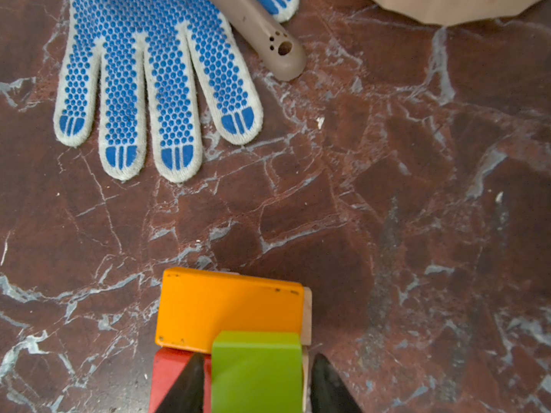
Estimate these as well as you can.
Given the wrist camera frame, should the end effector be moved up or down to point directly at the red block at <166, 372>?
In the wrist camera frame, the gripper points at the red block at <166, 372> by going down.
Check whether the red block at <166, 372> lies right of the TCP. Yes or no?
No
Compute the distance from the fingertips to the orange block at <227, 307>. No need to be exact.
From the fingertips, the distance to the orange block at <227, 307> comes to 22 millimetres.
How far away from the fingertips is the lime cube at <256, 384>? No need to be exact.
The lime cube at <256, 384> sits 9 millimetres from the gripper's fingertips.
